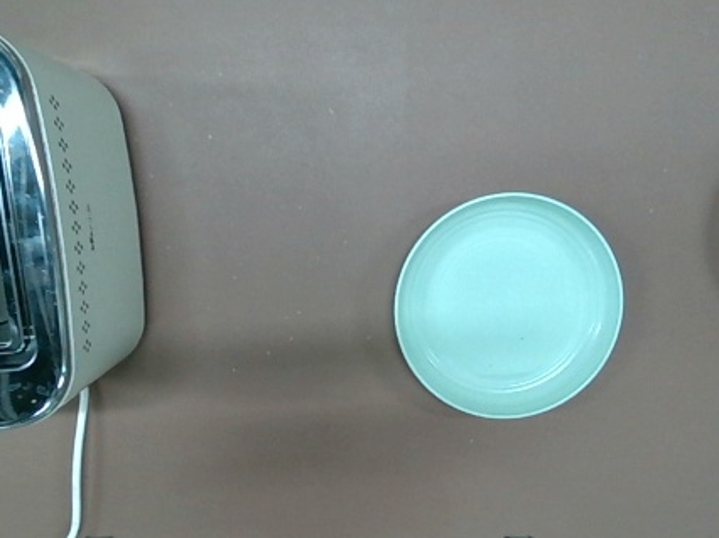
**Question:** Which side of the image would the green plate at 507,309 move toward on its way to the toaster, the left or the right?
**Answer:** left

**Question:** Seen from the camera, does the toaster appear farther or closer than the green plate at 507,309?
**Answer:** closer

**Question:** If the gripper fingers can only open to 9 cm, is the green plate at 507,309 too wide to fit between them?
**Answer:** yes

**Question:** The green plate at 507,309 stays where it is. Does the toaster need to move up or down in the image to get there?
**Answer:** down

